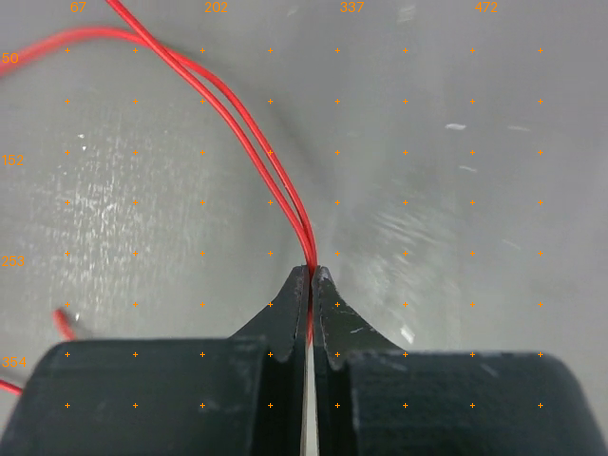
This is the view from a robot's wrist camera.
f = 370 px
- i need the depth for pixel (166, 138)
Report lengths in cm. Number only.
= 16.8
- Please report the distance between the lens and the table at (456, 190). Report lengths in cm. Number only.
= 18.0
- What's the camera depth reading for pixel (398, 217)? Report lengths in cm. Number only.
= 18.2
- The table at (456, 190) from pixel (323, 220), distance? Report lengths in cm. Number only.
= 6.6
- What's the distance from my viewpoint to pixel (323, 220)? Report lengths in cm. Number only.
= 18.1
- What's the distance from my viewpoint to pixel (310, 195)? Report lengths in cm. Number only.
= 17.8
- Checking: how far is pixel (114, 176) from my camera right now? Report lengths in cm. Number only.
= 17.1
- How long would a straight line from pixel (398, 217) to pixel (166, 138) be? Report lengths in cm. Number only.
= 11.5
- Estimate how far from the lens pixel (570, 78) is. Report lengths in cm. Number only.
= 17.0
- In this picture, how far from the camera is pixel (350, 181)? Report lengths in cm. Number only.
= 17.7
